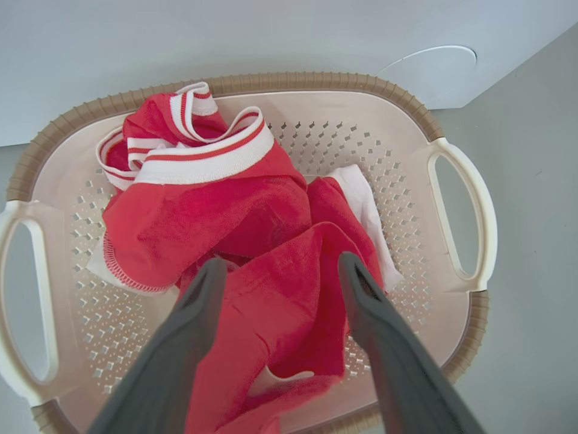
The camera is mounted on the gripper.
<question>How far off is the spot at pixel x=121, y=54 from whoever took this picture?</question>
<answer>It's about 19.0 centimeters away.</answer>
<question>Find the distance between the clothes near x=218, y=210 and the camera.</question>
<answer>Close to 18.6 centimeters.</answer>
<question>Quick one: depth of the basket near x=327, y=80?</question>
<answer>About 21.2 centimeters from the camera.</answer>
